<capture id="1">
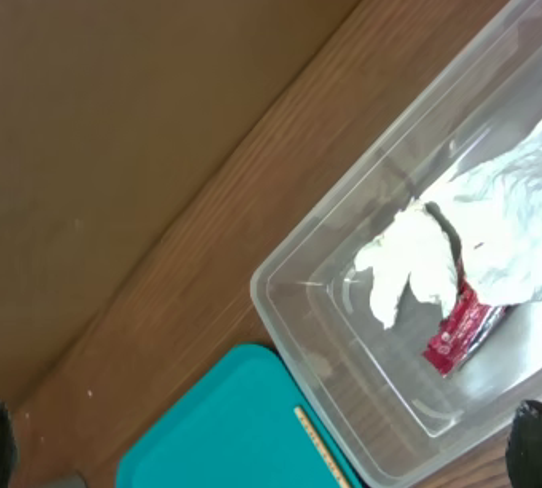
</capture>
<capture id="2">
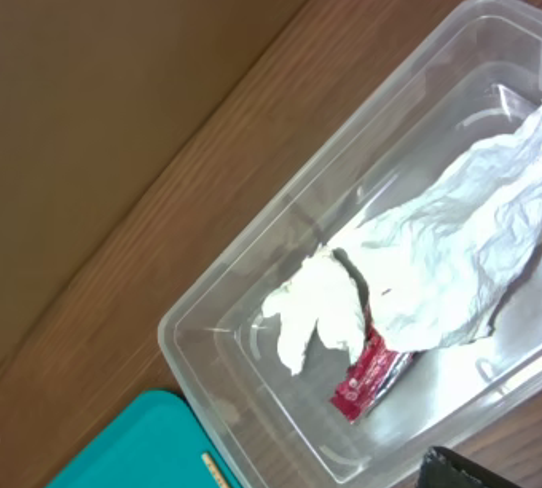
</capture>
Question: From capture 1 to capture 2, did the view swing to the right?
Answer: Yes.

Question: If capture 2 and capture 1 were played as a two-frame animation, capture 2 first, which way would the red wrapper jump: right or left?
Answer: Right.

